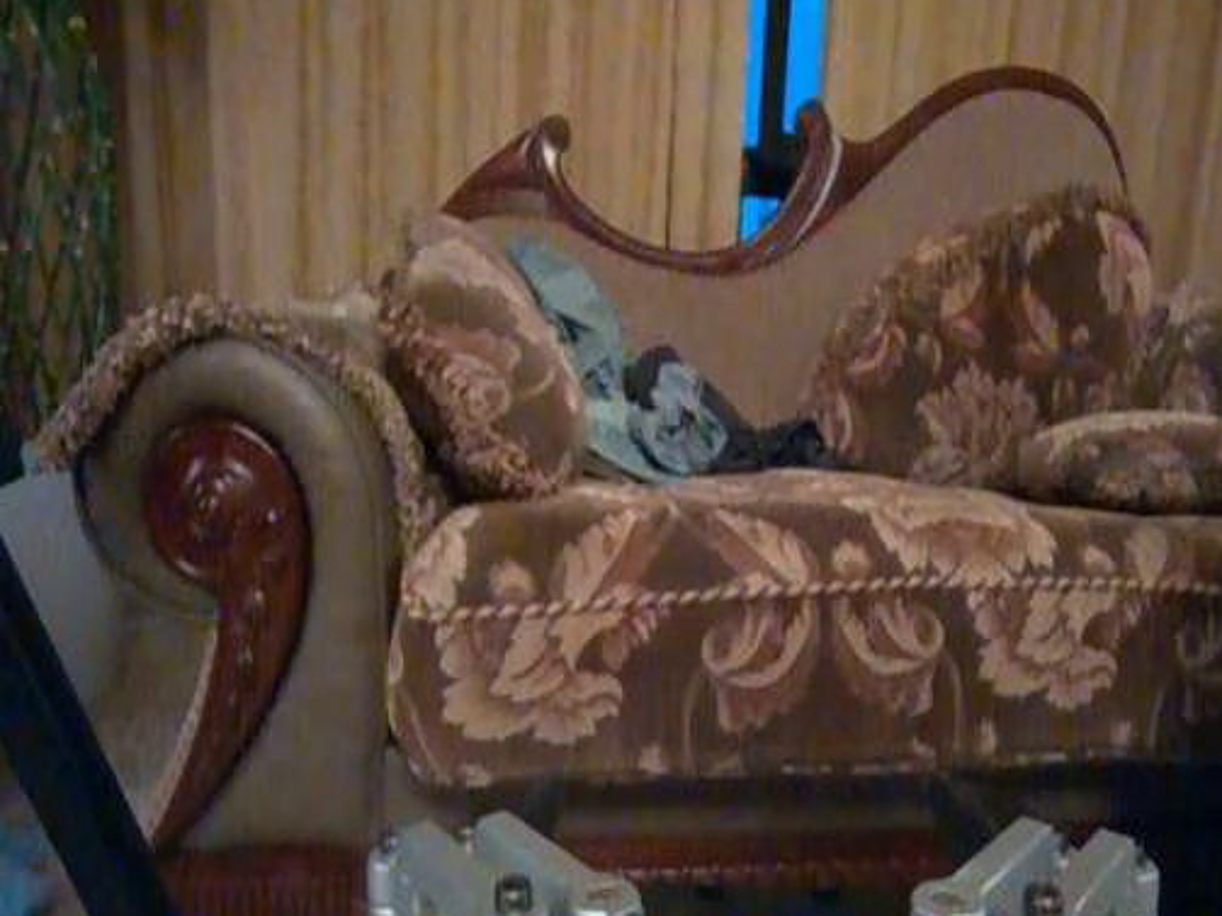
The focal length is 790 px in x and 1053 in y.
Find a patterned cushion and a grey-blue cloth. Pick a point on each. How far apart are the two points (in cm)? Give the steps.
Patterned cushion: pixel (1004, 329), depth ≈ 156.3 cm
Grey-blue cloth: pixel (659, 443), depth ≈ 135.1 cm
Gap across the image ≈ 69.6 cm
Depth gap = 156.3 - 135.1 = 21.2 cm
Straight-line distance = sqrt(gap across the image^2 + depth gap^2) = sqrt(69.6^2 + 21.2^2) = 72.8 cm
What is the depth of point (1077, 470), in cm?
124.0
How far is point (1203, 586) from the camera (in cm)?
98.9
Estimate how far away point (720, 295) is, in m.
1.723
